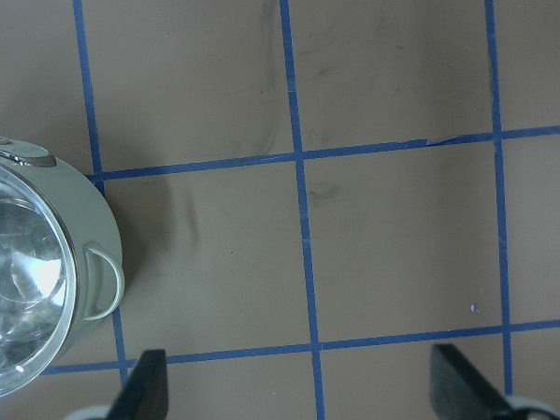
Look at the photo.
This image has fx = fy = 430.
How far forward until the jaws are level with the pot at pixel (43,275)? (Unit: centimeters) 32 cm
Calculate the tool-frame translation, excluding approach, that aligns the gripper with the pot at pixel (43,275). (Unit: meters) 0.26 m to the left, then 0.06 m down
